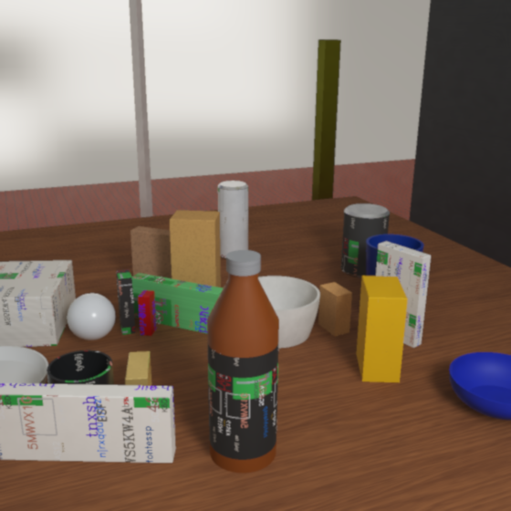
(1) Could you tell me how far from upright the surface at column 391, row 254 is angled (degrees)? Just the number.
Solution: 1
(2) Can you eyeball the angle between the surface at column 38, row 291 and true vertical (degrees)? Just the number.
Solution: 90
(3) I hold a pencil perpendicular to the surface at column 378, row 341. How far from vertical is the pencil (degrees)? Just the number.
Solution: 90
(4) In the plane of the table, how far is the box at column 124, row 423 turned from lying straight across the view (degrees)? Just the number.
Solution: 1
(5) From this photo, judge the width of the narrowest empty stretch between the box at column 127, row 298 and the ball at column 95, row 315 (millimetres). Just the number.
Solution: 8
